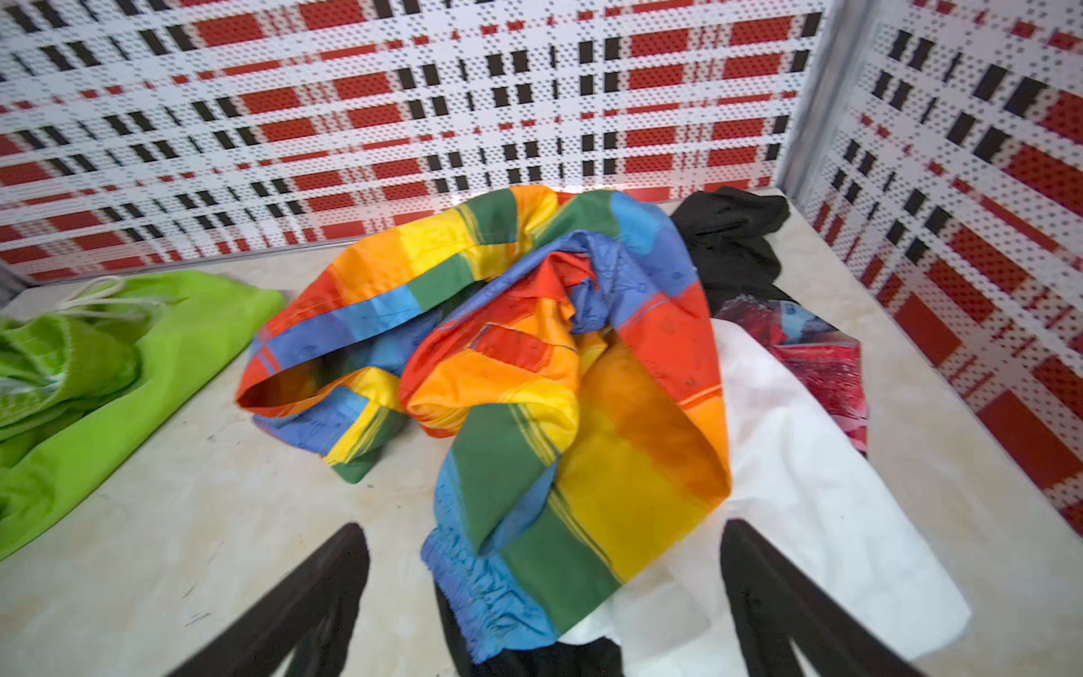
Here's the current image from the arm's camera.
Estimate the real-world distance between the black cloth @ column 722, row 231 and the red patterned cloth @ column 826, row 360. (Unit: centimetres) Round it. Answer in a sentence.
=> It comes to 20 centimeters.
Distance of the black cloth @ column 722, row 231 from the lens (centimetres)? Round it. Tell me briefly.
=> Roughly 42 centimeters.
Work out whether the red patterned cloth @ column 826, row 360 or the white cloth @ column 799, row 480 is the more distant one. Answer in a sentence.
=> The farther one is the red patterned cloth.
